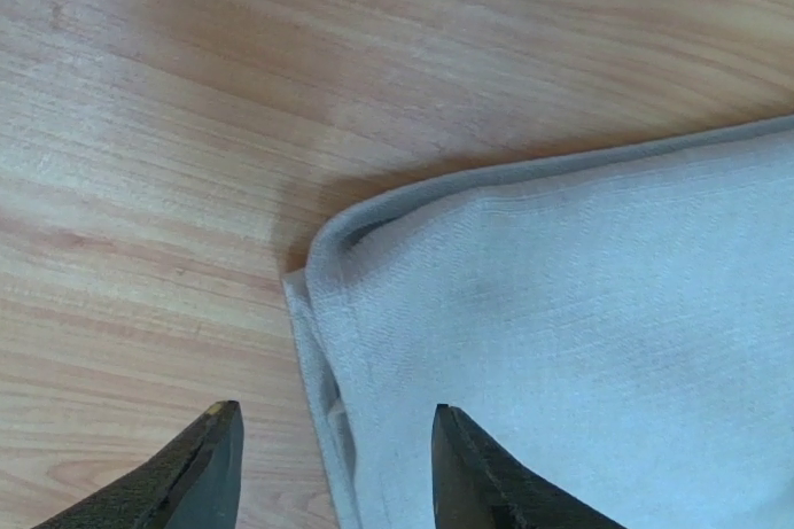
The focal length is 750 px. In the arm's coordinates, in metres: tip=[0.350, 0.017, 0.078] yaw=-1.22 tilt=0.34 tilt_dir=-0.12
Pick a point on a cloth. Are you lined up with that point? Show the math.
Cloth: pixel (736, 313)
Where the gripper would land: (303, 276)
Offset right in the image ≈ 0.137 m
Offset up in the image ≈ -0.026 m
Image right, in the arm's axes = (cos(yaw), sin(yaw)) = (cos(-1.22), sin(-1.22)) = (0.344, -0.939)
Image up, in the arm's axes = (-sin(yaw), cos(yaw)) = (0.939, 0.344)
Move = offset right × image right + offset up × image up = 0.137 × (0.344, -0.939) + (-0.026) × (0.939, 0.344) = (0.023, -0.138) m
Goal = tip + move = (0.350, 0.017) + (0.023, -0.138) = (0.373, -0.121) m
Distance to move = √(0.023² + (-0.138)²) = 0.140 m
Lined up (within 0.02 m)? 0.140 ≥ 0.02, so no
